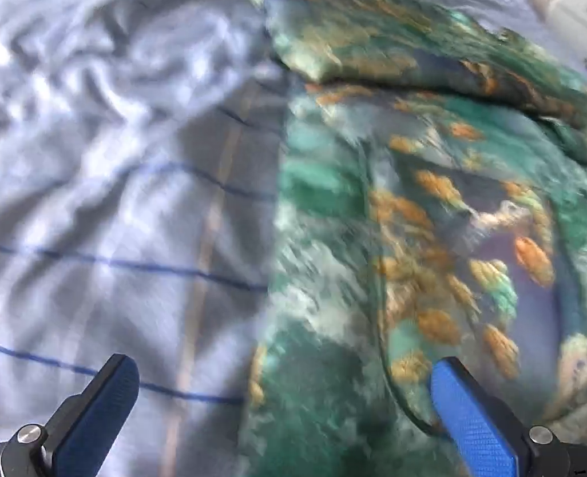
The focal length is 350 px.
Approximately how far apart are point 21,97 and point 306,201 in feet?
0.749

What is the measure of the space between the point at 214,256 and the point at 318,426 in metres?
0.078

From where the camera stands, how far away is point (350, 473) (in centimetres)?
8.6

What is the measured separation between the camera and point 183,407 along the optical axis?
0.106 m

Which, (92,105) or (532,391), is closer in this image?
(532,391)

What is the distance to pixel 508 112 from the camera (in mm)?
237

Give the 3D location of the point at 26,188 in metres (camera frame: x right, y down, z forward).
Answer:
(-0.144, -0.030, 0.151)

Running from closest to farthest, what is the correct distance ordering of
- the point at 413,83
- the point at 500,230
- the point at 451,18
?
the point at 500,230
the point at 413,83
the point at 451,18

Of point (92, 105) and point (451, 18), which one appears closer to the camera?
point (92, 105)

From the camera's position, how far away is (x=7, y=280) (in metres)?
0.118

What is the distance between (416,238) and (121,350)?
0.399 feet

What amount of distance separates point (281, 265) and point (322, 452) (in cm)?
6.2

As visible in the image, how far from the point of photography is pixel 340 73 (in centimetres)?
21.1

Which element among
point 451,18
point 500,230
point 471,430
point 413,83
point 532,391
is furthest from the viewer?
point 451,18

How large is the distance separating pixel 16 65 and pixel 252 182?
0.270m

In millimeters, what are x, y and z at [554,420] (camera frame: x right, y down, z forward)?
(111, 74, 104)

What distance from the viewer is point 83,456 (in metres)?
0.060

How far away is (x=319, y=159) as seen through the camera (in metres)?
0.156

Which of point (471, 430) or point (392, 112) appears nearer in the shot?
point (471, 430)

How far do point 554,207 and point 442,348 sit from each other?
0.466 feet

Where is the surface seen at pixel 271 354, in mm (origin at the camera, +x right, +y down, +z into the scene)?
(-7, 35, 103)

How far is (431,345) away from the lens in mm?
110

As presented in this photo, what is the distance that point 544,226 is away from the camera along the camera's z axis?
165 mm
